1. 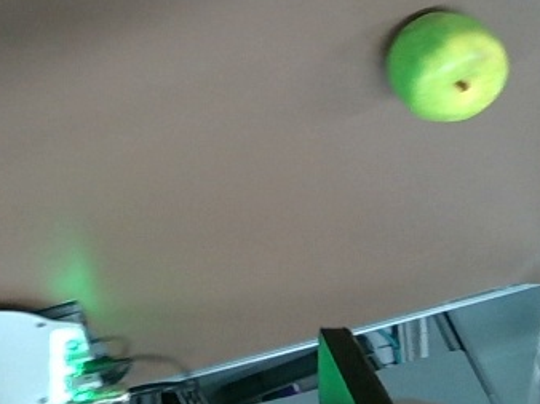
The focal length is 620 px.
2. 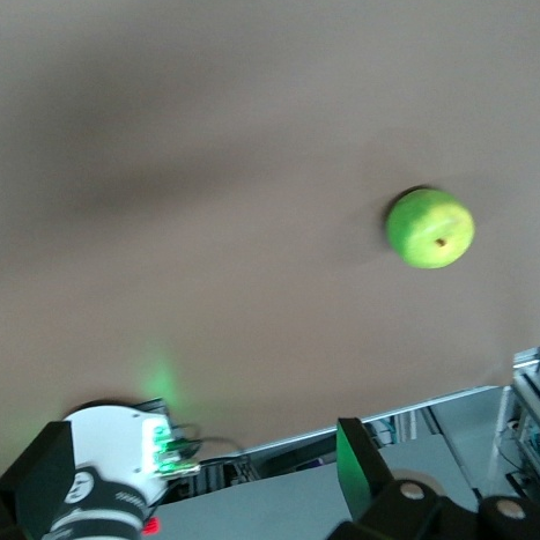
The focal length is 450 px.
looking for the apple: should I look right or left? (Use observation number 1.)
Right
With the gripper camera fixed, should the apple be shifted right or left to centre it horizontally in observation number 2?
Left
